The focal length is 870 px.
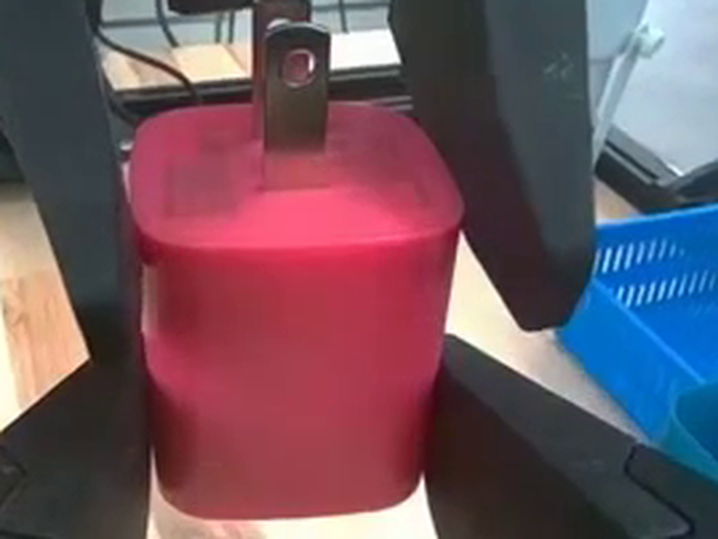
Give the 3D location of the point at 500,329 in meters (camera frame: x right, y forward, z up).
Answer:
(0.071, 0.476, -0.031)

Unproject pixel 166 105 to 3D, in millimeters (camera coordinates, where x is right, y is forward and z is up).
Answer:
(-135, 593, 115)

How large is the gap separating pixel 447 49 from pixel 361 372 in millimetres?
35

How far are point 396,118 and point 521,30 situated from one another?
0.029 metres

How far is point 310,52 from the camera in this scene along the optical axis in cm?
9.0

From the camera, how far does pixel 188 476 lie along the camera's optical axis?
0.098 m

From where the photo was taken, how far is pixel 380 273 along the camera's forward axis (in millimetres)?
89

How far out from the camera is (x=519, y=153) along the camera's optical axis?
0.247ft

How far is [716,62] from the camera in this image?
10.454ft

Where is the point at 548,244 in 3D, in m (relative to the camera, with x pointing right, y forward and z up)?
(0.015, 0.076, 0.002)

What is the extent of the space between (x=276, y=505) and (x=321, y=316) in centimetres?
2.6

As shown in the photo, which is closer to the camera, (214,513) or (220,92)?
(214,513)

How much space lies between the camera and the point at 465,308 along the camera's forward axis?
0.486 meters

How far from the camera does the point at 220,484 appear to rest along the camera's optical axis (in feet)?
0.323

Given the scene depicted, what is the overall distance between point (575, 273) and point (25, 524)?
50 millimetres

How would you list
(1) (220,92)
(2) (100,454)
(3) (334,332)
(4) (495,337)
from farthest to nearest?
(1) (220,92), (4) (495,337), (3) (334,332), (2) (100,454)

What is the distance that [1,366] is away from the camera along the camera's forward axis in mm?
396

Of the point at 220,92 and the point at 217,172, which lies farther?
the point at 220,92

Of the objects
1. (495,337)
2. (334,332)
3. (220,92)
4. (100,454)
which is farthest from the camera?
(220,92)

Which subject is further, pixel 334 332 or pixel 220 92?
pixel 220 92

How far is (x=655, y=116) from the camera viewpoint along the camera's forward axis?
9.169 feet

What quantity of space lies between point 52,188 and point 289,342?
0.103 feet

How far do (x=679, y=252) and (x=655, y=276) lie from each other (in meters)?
0.018
